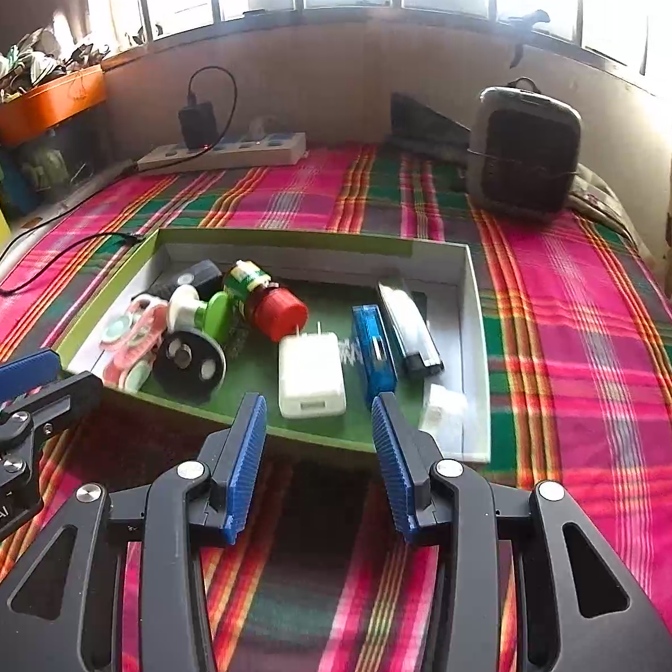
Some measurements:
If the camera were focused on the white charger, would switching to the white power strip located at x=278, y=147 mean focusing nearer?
No.
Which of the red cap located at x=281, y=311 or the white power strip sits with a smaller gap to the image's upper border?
The white power strip.
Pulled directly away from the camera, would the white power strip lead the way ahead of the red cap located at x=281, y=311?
Yes.
